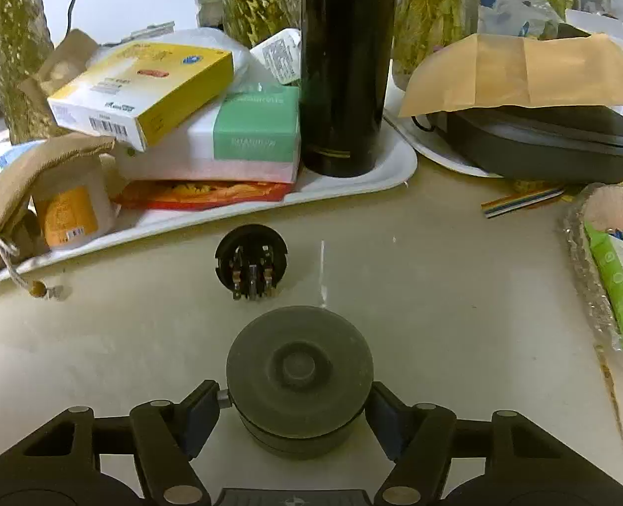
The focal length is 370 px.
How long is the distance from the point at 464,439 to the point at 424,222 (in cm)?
19.9

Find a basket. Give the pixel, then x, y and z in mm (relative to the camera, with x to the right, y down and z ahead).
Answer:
(596,263), at (205, 0, 210)

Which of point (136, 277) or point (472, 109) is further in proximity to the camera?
point (472, 109)

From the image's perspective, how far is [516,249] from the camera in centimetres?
24.6

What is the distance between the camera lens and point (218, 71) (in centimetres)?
23.8

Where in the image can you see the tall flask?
(343, 65)

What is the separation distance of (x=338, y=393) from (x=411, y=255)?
13.1 cm

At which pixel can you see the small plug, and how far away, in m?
(251,266), 0.201 m

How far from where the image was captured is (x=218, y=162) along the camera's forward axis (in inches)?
9.76

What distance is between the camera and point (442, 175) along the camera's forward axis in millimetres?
305

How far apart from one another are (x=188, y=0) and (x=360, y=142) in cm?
67.4

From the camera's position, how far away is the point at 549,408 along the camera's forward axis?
16.1cm

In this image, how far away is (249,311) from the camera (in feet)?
0.668

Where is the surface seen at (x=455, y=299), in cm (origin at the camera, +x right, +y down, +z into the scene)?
(8.8, 2.7, 21.3)

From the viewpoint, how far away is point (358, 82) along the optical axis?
9.40 inches

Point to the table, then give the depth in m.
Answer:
[448, 328], 0.198 m

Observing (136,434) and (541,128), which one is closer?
(136,434)

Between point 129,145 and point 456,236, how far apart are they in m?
0.229

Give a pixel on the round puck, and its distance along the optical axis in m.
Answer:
[300, 377], 0.136 m

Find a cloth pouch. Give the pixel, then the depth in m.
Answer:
(16, 189), 0.171 m

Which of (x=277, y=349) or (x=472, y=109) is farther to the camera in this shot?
(x=472, y=109)

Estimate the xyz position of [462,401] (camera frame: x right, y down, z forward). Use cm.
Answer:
(7.8, 7.3, 16.7)

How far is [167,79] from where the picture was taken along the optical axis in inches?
8.45
